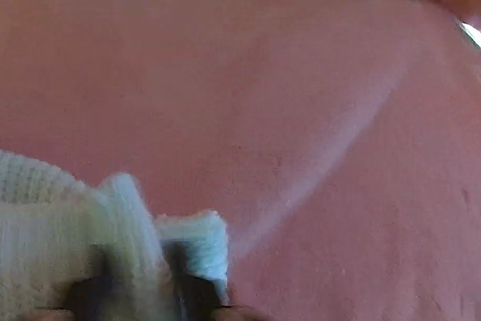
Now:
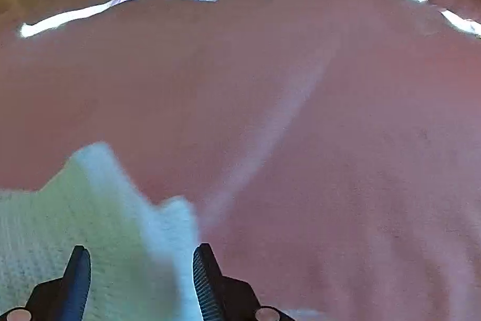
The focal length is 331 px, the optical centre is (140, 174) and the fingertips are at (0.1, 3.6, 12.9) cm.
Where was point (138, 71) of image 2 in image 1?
[192, 40]
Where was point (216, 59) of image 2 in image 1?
[278, 49]
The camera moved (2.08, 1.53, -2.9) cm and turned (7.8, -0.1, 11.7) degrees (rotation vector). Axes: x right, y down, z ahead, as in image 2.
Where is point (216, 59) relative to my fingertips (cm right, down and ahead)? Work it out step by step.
Same point in image 1: (278, 49)
Lens distortion: too large to triangulate
Depth ≈ 25.9 cm
Right of the camera ≈ 6.4 cm
Down from the camera ≈ -9.6 cm
Offset = (right, down, depth) - fingertips = (6.4, -9.6, 25.9) - (0.1, 3.6, 12.9) = (6.3, -13.2, 13.0) cm
Is that point where the fingertips would close? no
